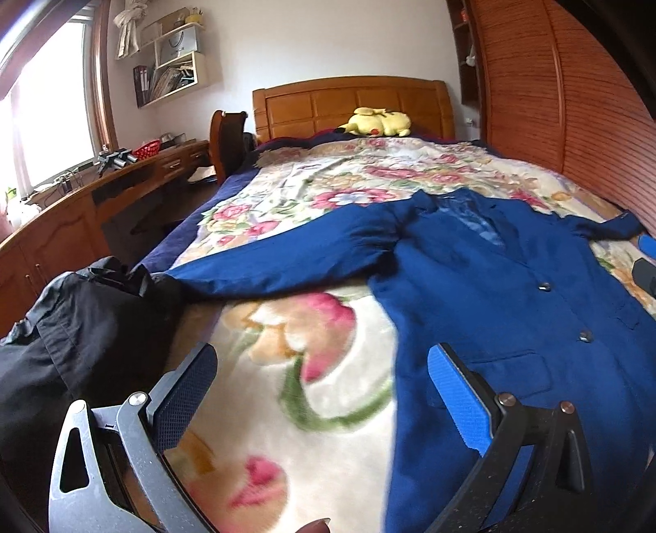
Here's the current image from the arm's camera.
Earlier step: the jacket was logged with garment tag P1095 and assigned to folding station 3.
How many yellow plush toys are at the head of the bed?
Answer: One
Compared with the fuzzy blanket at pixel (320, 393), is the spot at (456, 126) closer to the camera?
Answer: No
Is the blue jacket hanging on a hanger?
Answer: No, it's on the bed
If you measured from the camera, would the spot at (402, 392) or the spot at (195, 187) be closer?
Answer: the spot at (402, 392)
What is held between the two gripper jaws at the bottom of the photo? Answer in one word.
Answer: Nothing
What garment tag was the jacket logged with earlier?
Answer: P1095
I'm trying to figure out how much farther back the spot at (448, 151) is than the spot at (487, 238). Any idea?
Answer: Close to 72.3 cm.
